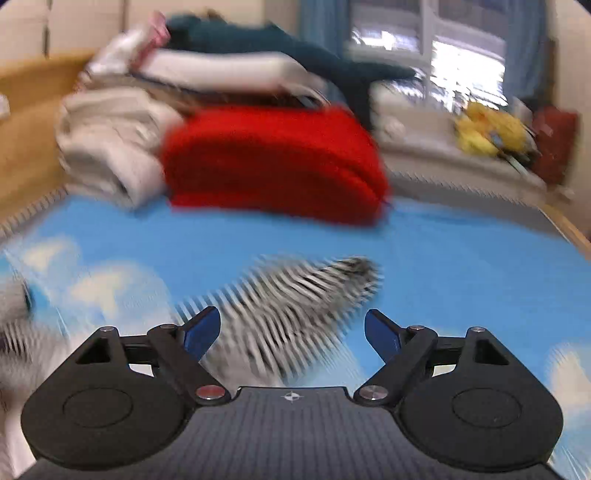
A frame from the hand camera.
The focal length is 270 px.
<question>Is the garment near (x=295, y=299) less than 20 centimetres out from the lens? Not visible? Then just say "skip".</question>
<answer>No.</answer>
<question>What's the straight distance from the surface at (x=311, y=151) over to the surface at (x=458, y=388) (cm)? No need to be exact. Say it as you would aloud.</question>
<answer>Sixty centimetres.</answer>
